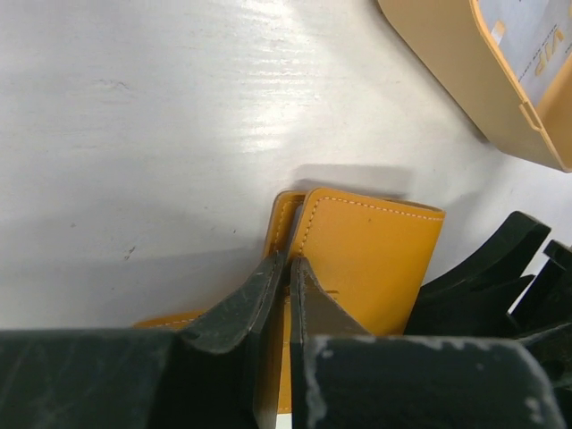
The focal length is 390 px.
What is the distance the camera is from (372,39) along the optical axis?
0.473ft

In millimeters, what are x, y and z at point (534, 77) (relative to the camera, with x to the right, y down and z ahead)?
(135, -74, 203)

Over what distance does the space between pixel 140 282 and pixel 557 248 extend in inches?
7.53

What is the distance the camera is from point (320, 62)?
136 mm

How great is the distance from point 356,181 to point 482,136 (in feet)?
0.318

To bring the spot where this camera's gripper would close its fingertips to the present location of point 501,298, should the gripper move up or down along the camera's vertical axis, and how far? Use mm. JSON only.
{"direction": "down", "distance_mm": 24}

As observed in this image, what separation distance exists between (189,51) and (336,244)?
8.5cm

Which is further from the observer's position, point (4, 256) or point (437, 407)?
point (4, 256)

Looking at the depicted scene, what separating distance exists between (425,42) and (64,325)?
0.506 ft

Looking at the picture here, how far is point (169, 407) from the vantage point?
1.35 inches

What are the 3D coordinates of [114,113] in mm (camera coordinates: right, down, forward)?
(-46, -27, 106)

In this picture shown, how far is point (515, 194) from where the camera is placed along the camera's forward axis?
10.73 inches

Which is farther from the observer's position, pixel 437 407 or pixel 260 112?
pixel 260 112

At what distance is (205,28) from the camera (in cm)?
11.0

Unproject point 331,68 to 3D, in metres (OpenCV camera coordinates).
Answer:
(0.016, -0.052, 0.139)

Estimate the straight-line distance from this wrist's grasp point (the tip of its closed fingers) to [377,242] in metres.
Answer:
0.037

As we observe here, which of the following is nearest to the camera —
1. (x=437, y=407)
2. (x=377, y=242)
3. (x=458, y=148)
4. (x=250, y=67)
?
(x=437, y=407)

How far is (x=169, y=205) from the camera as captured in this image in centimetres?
12.5

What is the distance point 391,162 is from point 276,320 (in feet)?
0.355

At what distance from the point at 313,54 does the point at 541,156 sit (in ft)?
0.433

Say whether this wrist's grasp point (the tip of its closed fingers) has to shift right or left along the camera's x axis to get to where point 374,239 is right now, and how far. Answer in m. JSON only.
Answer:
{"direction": "right", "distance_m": 0.034}

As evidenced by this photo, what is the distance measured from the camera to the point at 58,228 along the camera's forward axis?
0.358ft

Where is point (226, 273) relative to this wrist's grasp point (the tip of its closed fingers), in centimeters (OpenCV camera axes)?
(-2.4, 0.4, 0.0)

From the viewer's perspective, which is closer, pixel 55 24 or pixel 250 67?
pixel 55 24

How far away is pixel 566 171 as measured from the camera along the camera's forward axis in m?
0.191

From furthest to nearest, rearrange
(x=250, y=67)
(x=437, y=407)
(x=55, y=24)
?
1. (x=250, y=67)
2. (x=55, y=24)
3. (x=437, y=407)

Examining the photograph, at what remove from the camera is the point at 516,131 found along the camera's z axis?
0.174 m
